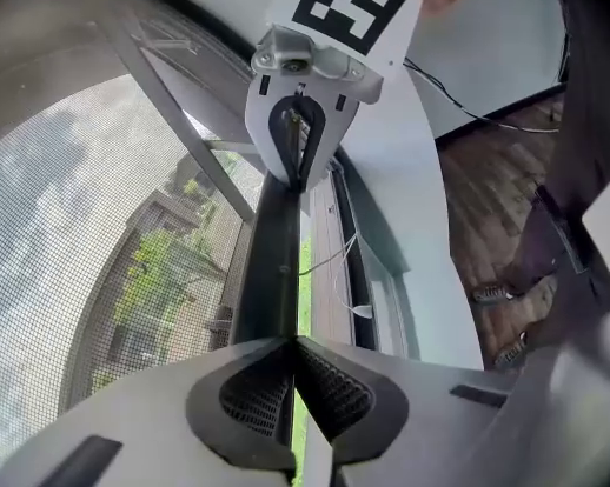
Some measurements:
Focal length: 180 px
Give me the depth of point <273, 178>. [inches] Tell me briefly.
About 6.1 inches.
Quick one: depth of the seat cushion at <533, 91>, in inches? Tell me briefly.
I'd need a view that shows the seat cushion, and this one doesn't.
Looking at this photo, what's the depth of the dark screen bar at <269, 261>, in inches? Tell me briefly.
It's 4.7 inches away.
